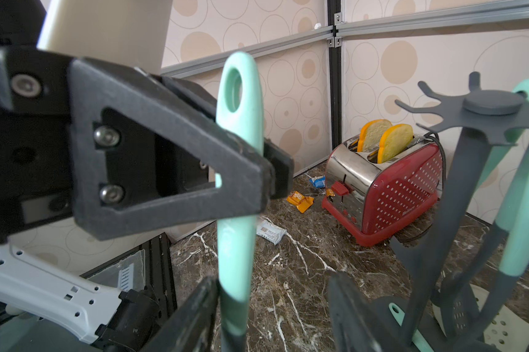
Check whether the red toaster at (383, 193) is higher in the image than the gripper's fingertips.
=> yep
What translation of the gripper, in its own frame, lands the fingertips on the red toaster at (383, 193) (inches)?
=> 8.8 right, 6.0 down and 11.8 forward
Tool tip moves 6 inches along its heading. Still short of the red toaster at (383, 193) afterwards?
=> yep
